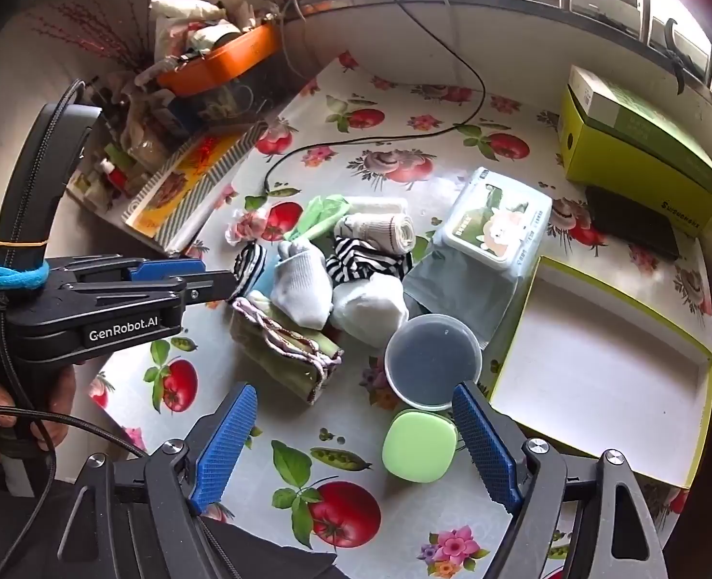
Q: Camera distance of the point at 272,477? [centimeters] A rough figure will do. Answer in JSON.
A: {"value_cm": 24}
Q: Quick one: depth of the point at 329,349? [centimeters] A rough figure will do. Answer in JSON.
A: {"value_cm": 26}
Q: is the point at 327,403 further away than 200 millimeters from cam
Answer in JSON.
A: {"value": true}
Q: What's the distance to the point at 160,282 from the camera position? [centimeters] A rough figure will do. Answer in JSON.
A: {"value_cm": 12}
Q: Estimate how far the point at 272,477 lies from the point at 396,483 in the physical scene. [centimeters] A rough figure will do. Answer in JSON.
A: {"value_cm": 12}
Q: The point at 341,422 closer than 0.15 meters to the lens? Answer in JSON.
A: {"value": false}
